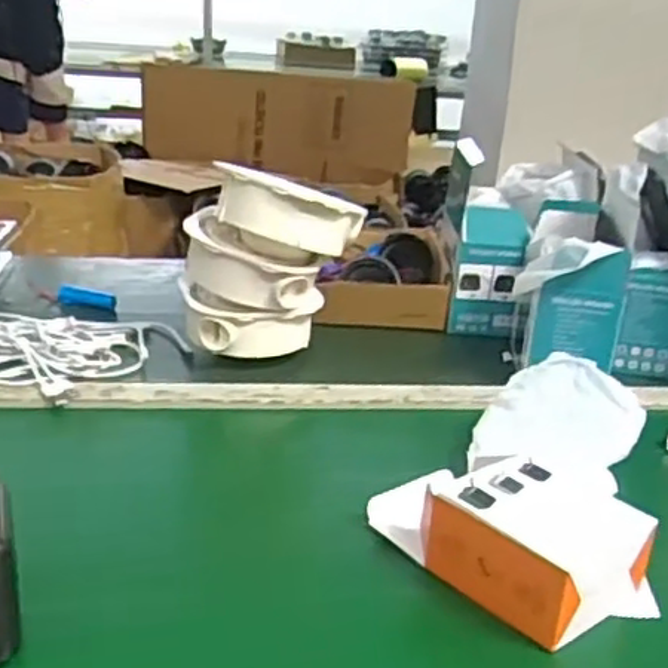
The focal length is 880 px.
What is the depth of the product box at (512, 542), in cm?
61.7
